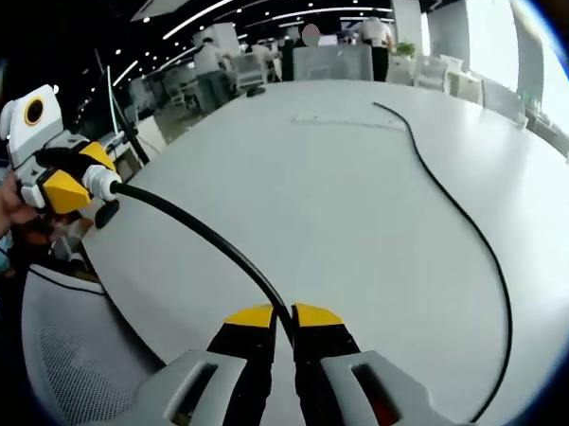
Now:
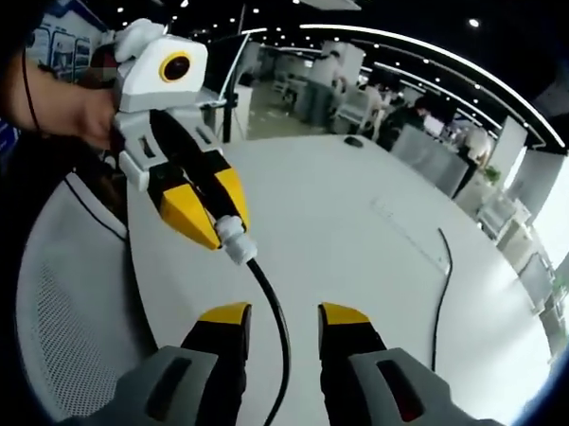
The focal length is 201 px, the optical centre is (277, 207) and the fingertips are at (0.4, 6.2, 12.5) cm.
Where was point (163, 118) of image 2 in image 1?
[44, 152]
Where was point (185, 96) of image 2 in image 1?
[52, 127]
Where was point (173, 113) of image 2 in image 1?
[50, 144]
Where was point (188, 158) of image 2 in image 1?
[62, 159]
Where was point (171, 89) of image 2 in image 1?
[40, 128]
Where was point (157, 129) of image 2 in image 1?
[40, 160]
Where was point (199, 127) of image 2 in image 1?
[69, 138]
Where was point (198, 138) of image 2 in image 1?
[68, 144]
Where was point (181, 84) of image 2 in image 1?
[45, 120]
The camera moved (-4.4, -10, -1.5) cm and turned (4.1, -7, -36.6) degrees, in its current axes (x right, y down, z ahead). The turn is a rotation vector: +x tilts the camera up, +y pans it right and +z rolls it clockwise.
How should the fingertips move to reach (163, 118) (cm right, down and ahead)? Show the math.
Same point in image 1: (44, 152)
Lens distortion: too large to triangulate
Estimated depth ~ 14.6 cm
Right of the camera ~ -10.2 cm
Down from the camera ~ -8.0 cm
Offset = (right, down, depth) - fingertips = (-10.2, -8.0, 14.6) - (0.4, 6.2, 12.5) = (-10.6, -14.2, 2.1) cm
Between the fingers? no
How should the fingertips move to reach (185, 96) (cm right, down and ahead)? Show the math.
Same point in image 1: (52, 127)
Lens distortion: too large to triangulate
Estimated depth ~ 14.8 cm
Right of the camera ~ -8.4 cm
Down from the camera ~ -10.2 cm
Offset = (right, down, depth) - fingertips = (-8.4, -10.2, 14.8) - (0.4, 6.2, 12.5) = (-8.8, -16.4, 2.3) cm
Between the fingers? no
